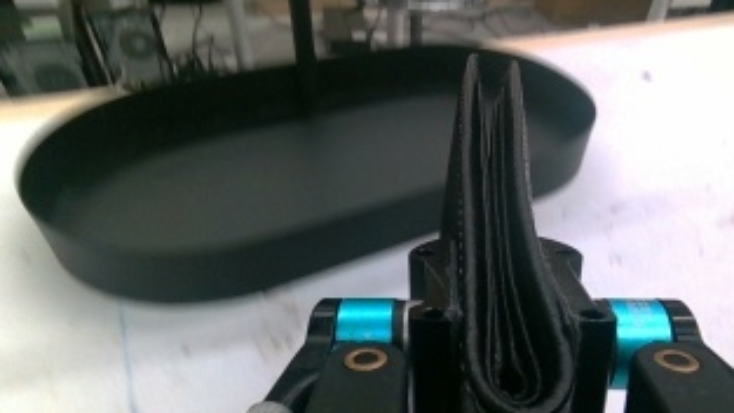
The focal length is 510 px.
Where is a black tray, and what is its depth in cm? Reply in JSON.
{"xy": [216, 186], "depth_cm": 26.4}
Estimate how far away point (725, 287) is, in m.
0.238
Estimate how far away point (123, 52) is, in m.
1.332
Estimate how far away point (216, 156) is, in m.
0.284
